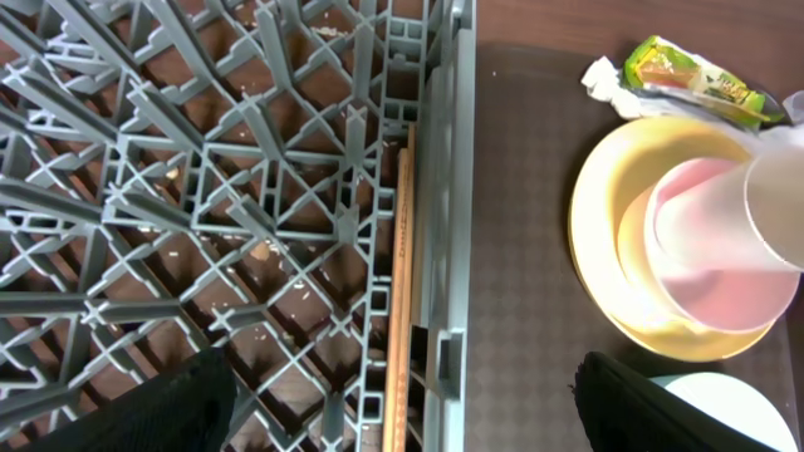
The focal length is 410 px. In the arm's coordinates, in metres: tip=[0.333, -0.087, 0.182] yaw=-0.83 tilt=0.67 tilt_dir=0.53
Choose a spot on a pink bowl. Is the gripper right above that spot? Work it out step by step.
Pink bowl: pixel (716, 276)
Going straight down, the gripper lands at: (358, 331)
Error right in the picture ≈ 0.261 m
Error up in the picture ≈ 0.041 m
Picture right, in the arm's axes = (cos(yaw), sin(yaw)) = (cos(-0.83), sin(-0.83)) = (0.675, -0.738)
Picture up, in the arm's axes = (-sin(yaw), cos(yaw)) = (0.738, 0.675)
Move = error right × picture right + error up × picture up = 0.261 × (0.675, -0.738) + 0.041 × (0.738, 0.675) = (0.206, -0.165) m
Target = tip + move = (0.333, -0.087) + (0.206, -0.165) = (0.539, -0.252) m
Distance to move = √(0.206² + (-0.165)²) = 0.264 m
Lined up (within 0.02 m)? 0.264 ≥ 0.02, so no
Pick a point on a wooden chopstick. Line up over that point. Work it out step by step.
Wooden chopstick: pixel (401, 288)
Going straight down, the gripper lands at: (358, 331)
Error right in the picture ≈ 0.026 m
Error up in the picture ≈ 0.028 m
Picture right, in the arm's axes = (cos(yaw), sin(yaw)) = (cos(-0.83), sin(-0.83)) = (0.675, -0.738)
Picture up, in the arm's axes = (-sin(yaw), cos(yaw)) = (0.738, 0.675)
Move = error right × picture right + error up × picture up = 0.026 × (0.675, -0.738) + 0.028 × (0.738, 0.675) = (0.038, 0.000) m
Target = tip + move = (0.333, -0.087) + (0.038, 0.000) = (0.371, -0.087) m
Distance to move = √(0.038² + 0.000²) = 0.038 m
Lined up already (within 0.02 m)? 0.038 ≥ 0.02, so no
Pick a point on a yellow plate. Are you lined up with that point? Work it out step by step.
Yellow plate: pixel (603, 237)
Going straight down, the gripper lands at: (358, 331)
Error right in the picture ≈ 0.178 m
Error up in the picture ≈ 0.069 m
Picture right, in the arm's axes = (cos(yaw), sin(yaw)) = (cos(-0.83), sin(-0.83)) = (0.675, -0.738)
Picture up, in the arm's axes = (-sin(yaw), cos(yaw)) = (0.738, 0.675)
Move = error right × picture right + error up × picture up = 0.178 × (0.675, -0.738) + 0.069 × (0.738, 0.675) = (0.171, -0.085) m
Target = tip + move = (0.333, -0.087) + (0.171, -0.085) = (0.504, -0.172) m
Distance to move = √(0.171² + (-0.085)²) = 0.191 m
Lined up (within 0.02 m)? 0.191 ≥ 0.02, so no
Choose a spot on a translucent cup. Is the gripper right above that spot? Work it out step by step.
Translucent cup: pixel (779, 187)
Going straight down, the gripper lands at: (358, 331)
Error right in the picture ≈ 0.236 m
Error up in the picture ≈ 0.086 m
Picture right, in the arm's axes = (cos(yaw), sin(yaw)) = (cos(-0.83), sin(-0.83)) = (0.675, -0.738)
Picture up, in the arm's axes = (-sin(yaw), cos(yaw)) = (0.738, 0.675)
Move = error right × picture right + error up × picture up = 0.236 × (0.675, -0.738) + 0.086 × (0.738, 0.675) = (0.223, -0.116) m
Target = tip + move = (0.333, -0.087) + (0.223, -0.116) = (0.556, -0.203) m
Distance to move = √(0.223² + (-0.116)²) = 0.251 m
Lined up (within 0.02 m)? 0.251 ≥ 0.02, so no
